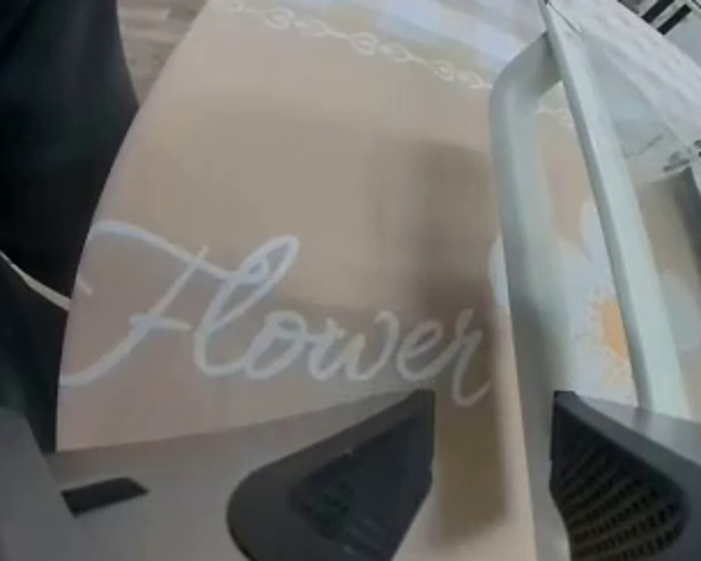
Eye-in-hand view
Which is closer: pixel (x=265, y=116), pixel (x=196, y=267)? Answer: pixel (x=196, y=267)
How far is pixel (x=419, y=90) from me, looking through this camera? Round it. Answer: approximately 18 cm
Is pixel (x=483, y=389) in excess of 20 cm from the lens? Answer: no
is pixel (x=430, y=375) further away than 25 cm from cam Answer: no
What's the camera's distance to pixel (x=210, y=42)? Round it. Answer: approximately 16 cm
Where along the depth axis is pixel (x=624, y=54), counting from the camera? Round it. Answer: approximately 27 cm
